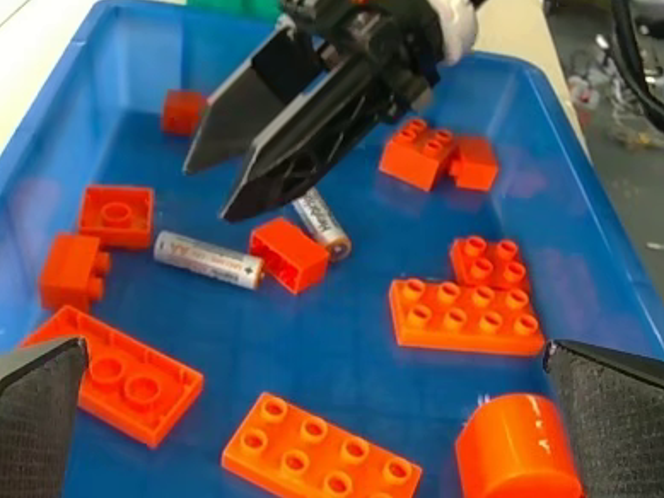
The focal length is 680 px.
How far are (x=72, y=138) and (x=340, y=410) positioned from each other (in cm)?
16.0

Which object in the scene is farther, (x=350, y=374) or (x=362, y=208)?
(x=362, y=208)

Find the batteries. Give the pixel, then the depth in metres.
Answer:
(210, 258), 0.267 metres

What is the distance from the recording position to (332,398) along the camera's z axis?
0.243 m

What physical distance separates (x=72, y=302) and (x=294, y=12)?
0.430 ft

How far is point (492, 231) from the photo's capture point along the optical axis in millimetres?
340

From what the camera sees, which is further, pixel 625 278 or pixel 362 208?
pixel 362 208

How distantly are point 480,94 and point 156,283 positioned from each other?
0.205 meters

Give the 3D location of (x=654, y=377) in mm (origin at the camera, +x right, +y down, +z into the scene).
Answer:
(38, 15, 83)

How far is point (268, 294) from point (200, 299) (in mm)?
28

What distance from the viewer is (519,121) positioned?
0.356m

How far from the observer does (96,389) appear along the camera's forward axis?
0.702 feet

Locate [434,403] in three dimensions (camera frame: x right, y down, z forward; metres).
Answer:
(0.038, 0.058, 0.252)

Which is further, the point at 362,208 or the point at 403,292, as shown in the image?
the point at 362,208

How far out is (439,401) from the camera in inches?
9.96

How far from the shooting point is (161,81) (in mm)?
354

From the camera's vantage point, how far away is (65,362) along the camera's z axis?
90 mm

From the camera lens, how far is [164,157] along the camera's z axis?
1.092ft
